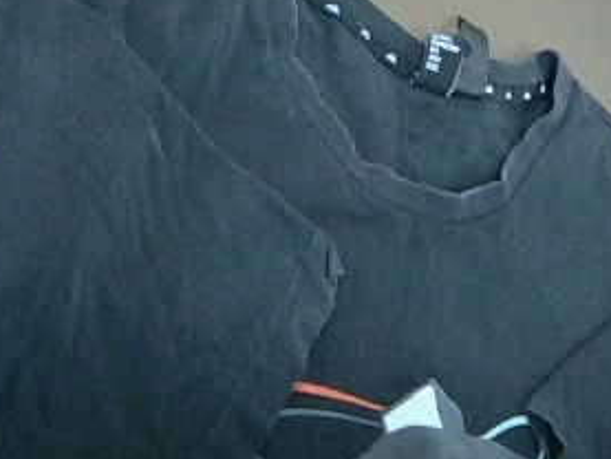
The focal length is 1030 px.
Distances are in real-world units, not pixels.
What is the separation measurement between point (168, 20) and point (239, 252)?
0.340 ft

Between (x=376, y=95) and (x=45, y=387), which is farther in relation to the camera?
(x=376, y=95)

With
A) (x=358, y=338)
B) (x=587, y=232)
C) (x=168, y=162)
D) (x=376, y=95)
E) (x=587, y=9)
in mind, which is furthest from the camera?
(x=587, y=9)

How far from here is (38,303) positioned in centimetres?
37.6

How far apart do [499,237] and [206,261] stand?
178 millimetres

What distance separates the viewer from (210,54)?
1.451 feet

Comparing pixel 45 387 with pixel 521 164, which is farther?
pixel 521 164

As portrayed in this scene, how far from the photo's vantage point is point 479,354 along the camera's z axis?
504 millimetres

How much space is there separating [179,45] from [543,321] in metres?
0.242

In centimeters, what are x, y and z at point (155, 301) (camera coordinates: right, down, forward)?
(-5.7, 2.7, 39.9)

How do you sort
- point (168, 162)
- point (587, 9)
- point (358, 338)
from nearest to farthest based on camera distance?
point (168, 162) < point (358, 338) < point (587, 9)

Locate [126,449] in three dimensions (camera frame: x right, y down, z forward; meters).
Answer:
(-0.065, 0.079, 0.384)

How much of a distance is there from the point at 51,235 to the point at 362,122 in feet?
0.562

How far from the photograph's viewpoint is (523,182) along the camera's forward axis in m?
0.544

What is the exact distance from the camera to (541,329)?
536 millimetres

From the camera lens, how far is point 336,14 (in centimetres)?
50.0

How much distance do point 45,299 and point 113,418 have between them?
0.164 feet

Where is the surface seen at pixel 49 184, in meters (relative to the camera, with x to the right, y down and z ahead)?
(-0.095, -0.017, 0.387)

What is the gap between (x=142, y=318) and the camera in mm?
395

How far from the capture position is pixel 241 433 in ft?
1.342

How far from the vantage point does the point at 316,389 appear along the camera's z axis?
43.9 centimetres

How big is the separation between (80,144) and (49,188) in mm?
22

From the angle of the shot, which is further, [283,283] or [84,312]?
[283,283]
